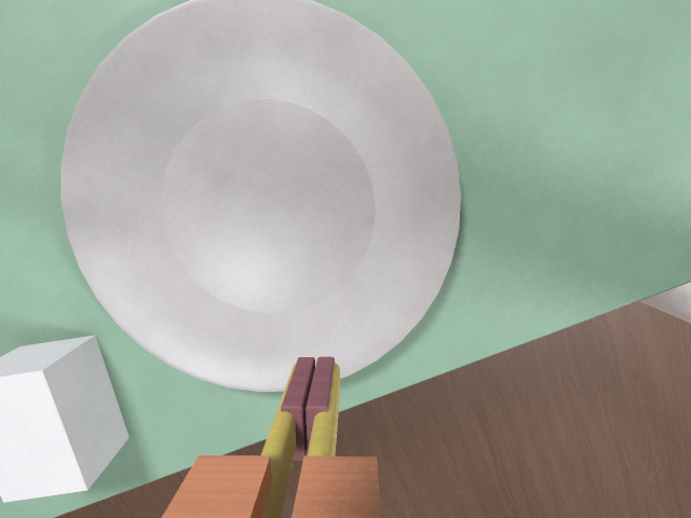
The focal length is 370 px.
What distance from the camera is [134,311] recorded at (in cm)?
25.3

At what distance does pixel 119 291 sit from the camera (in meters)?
0.249

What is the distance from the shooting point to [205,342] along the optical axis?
263 millimetres

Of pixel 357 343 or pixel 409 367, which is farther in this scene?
pixel 409 367

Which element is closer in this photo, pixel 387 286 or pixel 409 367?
pixel 387 286

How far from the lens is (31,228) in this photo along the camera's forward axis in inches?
10.06

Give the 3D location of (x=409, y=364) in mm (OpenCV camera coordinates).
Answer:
(50, 82, 285)

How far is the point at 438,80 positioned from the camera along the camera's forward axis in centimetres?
23.9

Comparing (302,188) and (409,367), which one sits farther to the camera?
(409,367)

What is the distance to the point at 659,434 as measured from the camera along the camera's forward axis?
49.55 inches

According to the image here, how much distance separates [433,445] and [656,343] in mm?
792

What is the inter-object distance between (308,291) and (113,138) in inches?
6.23

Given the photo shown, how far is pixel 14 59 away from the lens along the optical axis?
0.231m

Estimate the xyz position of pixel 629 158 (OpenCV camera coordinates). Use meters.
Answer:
(0.196, -0.070, 0.253)

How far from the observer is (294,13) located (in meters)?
0.212

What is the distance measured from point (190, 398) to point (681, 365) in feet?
5.057

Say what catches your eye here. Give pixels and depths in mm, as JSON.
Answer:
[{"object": "block", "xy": [56, 419], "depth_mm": 232}, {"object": "plate", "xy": [259, 190], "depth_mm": 249}]

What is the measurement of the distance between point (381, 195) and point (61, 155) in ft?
0.709
